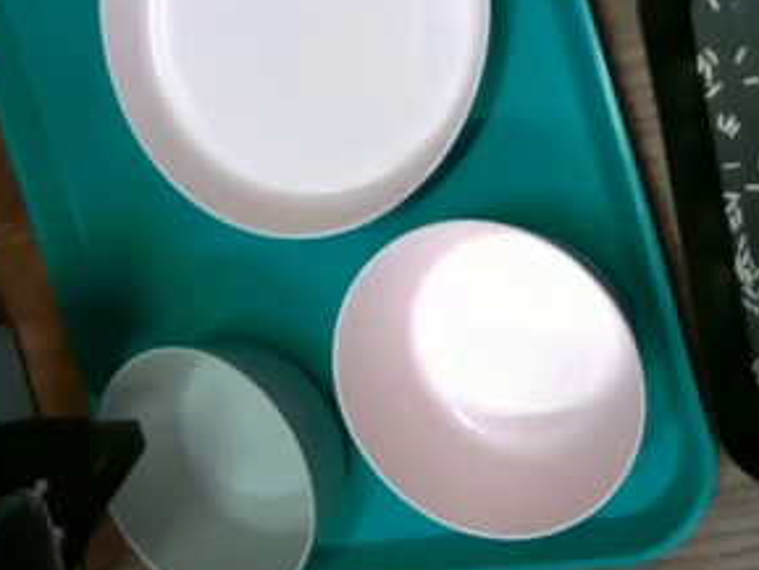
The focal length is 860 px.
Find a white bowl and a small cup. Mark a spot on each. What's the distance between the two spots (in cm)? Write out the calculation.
White bowl: pixel (487, 366), depth ≈ 35.0 cm
Small cup: pixel (224, 497), depth ≈ 42.1 cm
Difference across the image ≈ 14.9 cm
Depth difference = 42.1 − 35.0 = 7.1 cm
Total distance = √(difference across the image² + depth difference²) = √(14.9² + 7.1²) = 16.5 cm
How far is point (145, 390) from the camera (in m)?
0.406
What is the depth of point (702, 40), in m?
0.299
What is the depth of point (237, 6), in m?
0.368
